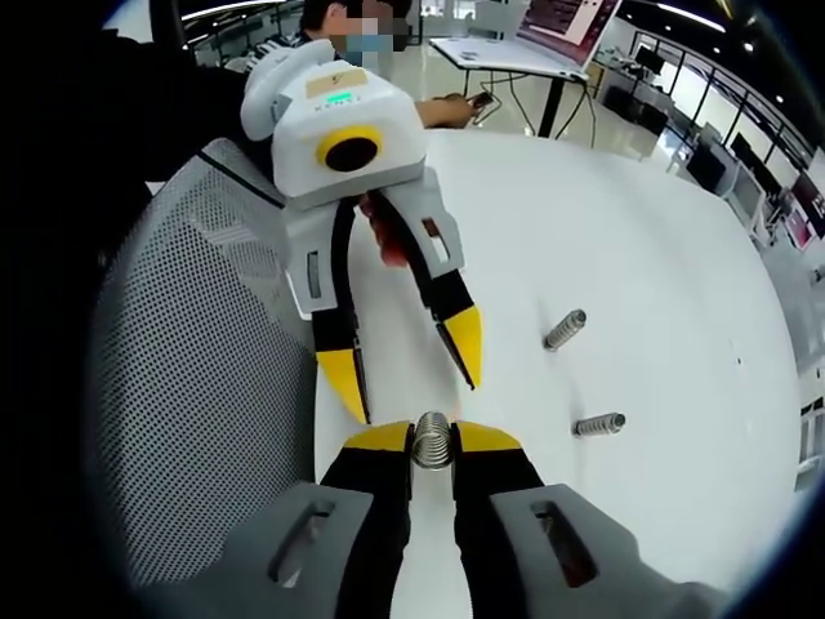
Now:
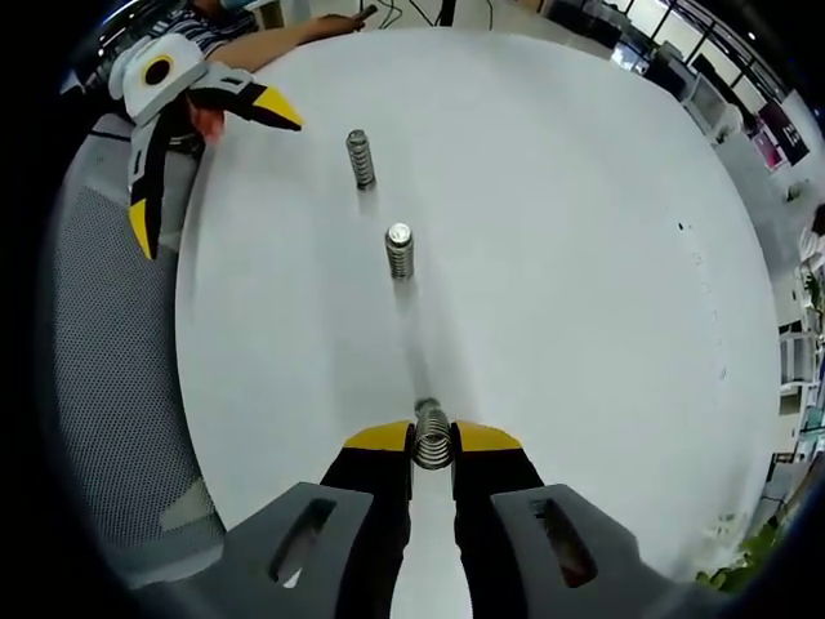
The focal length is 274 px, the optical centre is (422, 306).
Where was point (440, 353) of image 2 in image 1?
[593, 491]
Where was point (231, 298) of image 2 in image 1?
hidden
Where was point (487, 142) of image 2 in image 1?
[627, 302]
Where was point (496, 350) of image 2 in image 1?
[625, 484]
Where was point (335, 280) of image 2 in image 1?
[525, 434]
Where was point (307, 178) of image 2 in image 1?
[490, 319]
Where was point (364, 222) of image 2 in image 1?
[548, 381]
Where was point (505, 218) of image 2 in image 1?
[640, 380]
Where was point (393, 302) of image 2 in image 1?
[569, 454]
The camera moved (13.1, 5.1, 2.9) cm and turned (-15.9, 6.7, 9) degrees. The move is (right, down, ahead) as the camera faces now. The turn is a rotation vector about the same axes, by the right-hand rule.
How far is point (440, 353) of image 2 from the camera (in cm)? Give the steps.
Match in image 1: (593, 491)
Lens distortion: too large to triangulate
Depth ~ 18.0 cm
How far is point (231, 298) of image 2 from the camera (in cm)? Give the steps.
Match in image 1: hidden, so can't triangulate
Depth ~ 18.1 cm
